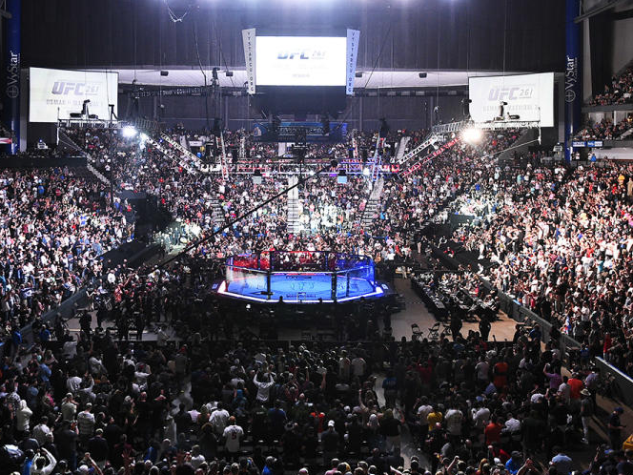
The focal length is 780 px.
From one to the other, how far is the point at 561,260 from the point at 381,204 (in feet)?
44.7

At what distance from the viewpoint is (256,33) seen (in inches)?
1056

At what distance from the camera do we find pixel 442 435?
11.4m

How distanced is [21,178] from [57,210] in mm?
2324

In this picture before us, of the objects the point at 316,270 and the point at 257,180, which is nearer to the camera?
the point at 316,270

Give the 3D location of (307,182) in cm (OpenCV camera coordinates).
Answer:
(-44, -265, 3761)

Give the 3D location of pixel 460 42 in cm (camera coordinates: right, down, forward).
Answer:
(679, -917, 3664)

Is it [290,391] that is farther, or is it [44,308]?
[44,308]

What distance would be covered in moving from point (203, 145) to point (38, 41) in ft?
29.2

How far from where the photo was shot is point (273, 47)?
27371 millimetres

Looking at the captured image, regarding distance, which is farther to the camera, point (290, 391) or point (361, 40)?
point (361, 40)

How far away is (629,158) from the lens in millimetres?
32821

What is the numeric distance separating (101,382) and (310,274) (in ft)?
35.3

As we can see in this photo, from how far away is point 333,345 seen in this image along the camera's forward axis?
1746 centimetres

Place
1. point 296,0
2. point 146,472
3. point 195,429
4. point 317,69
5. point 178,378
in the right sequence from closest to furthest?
point 146,472
point 195,429
point 178,378
point 317,69
point 296,0

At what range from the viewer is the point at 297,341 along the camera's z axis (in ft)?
59.5

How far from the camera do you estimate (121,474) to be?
841 centimetres

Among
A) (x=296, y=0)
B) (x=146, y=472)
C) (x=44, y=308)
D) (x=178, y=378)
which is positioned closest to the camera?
(x=146, y=472)

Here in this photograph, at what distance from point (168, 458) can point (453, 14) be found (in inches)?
1229

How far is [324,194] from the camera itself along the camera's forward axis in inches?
1436

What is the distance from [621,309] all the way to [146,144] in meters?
28.5

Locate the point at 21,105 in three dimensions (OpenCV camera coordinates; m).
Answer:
(-13.89, -6.22, 36.41)

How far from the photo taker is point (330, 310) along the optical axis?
20845mm
